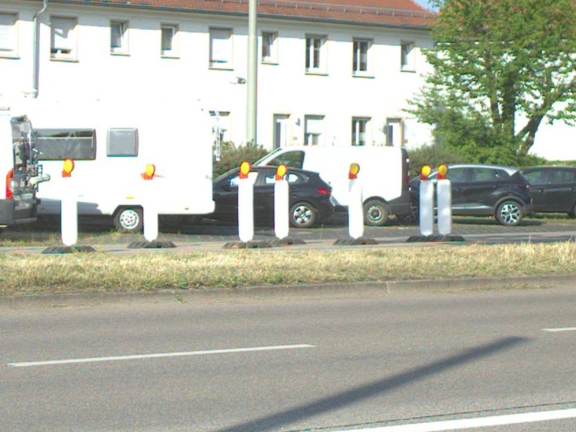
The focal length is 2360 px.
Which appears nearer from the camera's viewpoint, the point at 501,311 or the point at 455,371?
the point at 455,371

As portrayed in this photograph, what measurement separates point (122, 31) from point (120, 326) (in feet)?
190

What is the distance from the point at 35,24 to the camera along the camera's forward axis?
245 ft

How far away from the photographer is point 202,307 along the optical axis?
869 inches

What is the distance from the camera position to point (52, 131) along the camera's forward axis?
155 ft

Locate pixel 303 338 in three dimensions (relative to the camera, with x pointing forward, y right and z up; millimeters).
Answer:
(19031, 128, -982)

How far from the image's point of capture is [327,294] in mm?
23511

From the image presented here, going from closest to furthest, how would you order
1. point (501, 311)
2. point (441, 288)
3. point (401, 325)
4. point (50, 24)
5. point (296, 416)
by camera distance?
point (296, 416) < point (401, 325) < point (501, 311) < point (441, 288) < point (50, 24)

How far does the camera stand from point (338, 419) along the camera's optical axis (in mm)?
13900

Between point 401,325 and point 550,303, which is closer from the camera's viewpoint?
point 401,325

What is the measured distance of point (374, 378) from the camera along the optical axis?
16230 mm

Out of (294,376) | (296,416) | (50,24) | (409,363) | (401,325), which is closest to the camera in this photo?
(296,416)

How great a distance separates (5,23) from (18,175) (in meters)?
28.8

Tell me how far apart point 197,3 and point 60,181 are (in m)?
33.7

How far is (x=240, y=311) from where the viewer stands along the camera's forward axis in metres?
21.9

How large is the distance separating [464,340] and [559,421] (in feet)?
17.3

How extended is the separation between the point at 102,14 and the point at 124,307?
55.8 meters

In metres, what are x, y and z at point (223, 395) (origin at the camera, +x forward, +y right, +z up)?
(14.96, -0.41, -1.13)

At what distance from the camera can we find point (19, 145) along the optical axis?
150 feet

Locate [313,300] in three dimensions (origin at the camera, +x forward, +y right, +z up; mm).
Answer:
(23289, 250, -829)

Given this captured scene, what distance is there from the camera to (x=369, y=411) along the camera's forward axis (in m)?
14.4

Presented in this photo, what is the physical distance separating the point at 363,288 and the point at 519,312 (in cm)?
173

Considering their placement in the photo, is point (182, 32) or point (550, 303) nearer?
point (550, 303)
